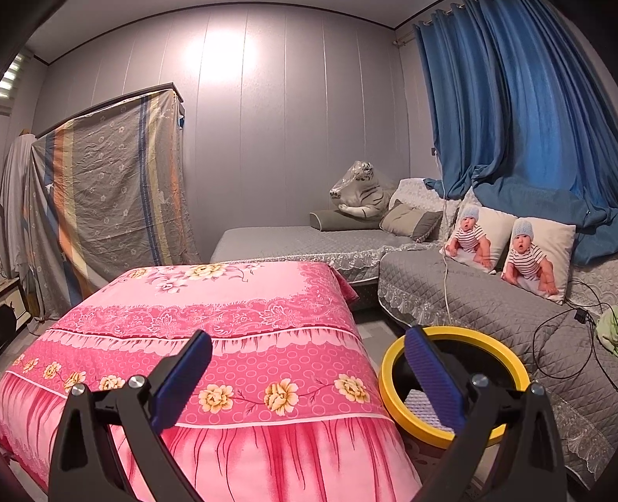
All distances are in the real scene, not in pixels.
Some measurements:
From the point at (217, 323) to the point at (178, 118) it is 1.68 m.
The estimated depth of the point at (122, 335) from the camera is 0.35 m.
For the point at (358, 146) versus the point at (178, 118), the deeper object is the point at (358, 146).
